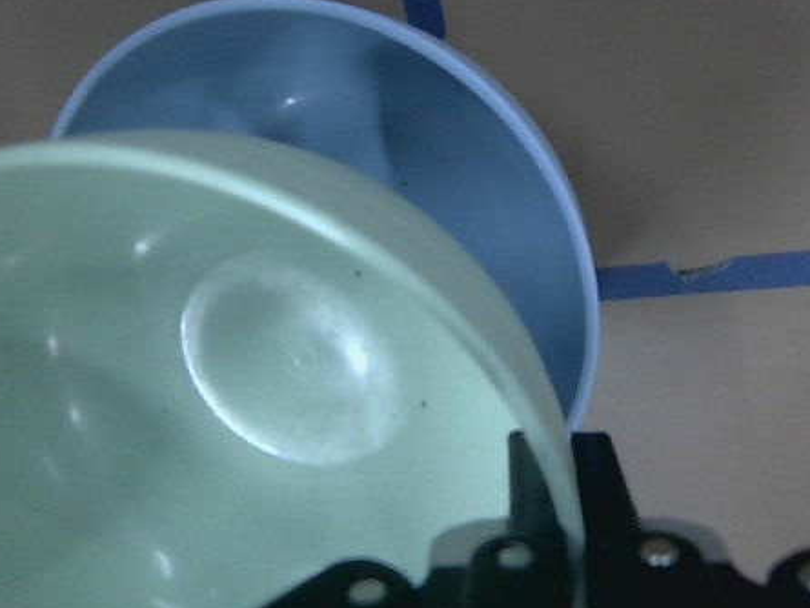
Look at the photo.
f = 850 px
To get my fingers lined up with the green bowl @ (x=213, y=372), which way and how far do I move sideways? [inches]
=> left 3
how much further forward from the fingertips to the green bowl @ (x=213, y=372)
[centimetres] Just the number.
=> 4
